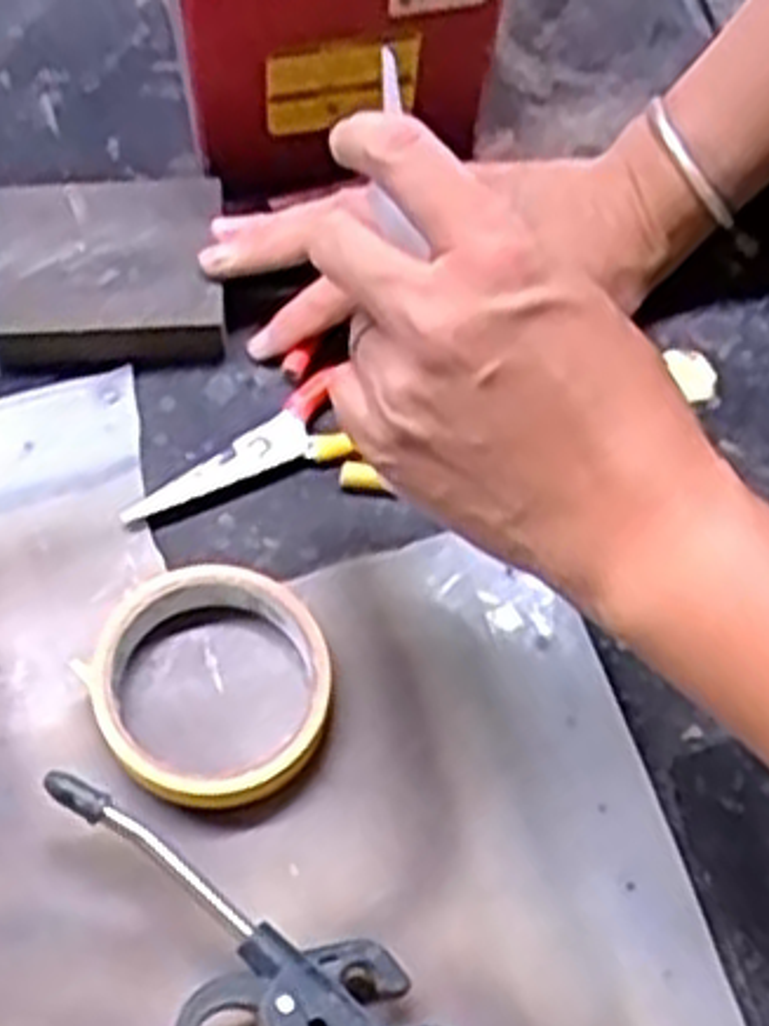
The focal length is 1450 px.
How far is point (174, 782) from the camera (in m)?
0.536
